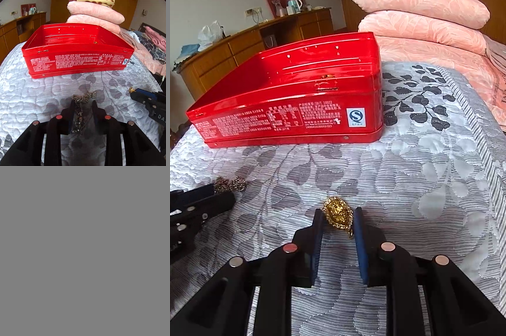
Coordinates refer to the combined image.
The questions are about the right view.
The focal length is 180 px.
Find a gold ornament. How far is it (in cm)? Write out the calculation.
Position in the image: (339, 212)
Edges: (333, 226), (348, 204)
Span in pixels = sqrt((348 - 333)^2 + (226 - 204)^2) = 27 px
Actual span ≈ 1.8 cm
Depth = focal length * actual span / span in pixels = 180 * 1.8 / 27 = 12.0 cm
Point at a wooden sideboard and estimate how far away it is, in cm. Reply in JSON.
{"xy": [256, 47], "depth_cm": 132.1}
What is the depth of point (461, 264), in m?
0.084
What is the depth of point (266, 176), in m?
0.162
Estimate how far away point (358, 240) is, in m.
0.090
